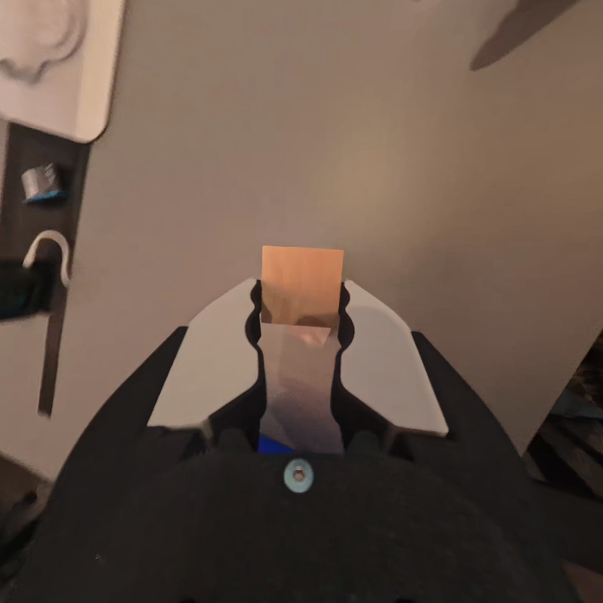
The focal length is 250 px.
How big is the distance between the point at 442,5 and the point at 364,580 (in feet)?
1.212

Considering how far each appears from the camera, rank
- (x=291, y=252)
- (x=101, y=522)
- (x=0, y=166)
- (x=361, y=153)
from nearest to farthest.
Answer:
(x=101, y=522) → (x=291, y=252) → (x=361, y=153) → (x=0, y=166)

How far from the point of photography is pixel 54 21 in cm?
27.8

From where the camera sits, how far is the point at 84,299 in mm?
340

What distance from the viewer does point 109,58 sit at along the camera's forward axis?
279 millimetres

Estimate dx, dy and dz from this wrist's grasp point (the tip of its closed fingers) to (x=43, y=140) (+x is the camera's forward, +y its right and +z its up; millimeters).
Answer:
(171, -320, 190)

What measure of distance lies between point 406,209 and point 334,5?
19.9cm

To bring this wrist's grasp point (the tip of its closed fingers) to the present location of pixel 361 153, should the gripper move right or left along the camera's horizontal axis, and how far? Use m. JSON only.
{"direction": "right", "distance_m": 0.060}

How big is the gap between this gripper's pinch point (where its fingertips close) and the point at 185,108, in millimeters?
272

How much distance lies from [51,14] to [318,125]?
1.059 ft

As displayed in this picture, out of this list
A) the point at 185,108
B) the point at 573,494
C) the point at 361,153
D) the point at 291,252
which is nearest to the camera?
the point at 291,252

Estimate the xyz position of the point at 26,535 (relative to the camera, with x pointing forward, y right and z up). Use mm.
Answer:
(735, -799, -681)

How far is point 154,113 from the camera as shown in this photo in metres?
0.283

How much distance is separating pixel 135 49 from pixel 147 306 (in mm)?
285

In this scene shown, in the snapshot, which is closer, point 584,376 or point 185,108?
point 185,108

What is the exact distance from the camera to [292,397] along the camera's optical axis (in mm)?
306

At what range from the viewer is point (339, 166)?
257 mm

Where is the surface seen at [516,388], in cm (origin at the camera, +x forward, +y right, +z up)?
(25.8, 21.9, -8.9)

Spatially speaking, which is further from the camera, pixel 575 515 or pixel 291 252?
pixel 575 515

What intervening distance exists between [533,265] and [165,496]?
1.043ft

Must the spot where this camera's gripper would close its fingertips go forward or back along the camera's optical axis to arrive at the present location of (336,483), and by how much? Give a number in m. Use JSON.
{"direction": "back", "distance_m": 0.095}

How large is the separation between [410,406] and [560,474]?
1.820ft

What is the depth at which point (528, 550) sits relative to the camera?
1.72 inches

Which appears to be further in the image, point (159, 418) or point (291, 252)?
point (291, 252)

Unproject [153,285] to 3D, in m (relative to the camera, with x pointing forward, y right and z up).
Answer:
(0.317, -0.186, 0.020)

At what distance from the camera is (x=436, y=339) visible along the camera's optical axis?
0.870 feet

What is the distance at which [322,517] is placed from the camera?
44 mm
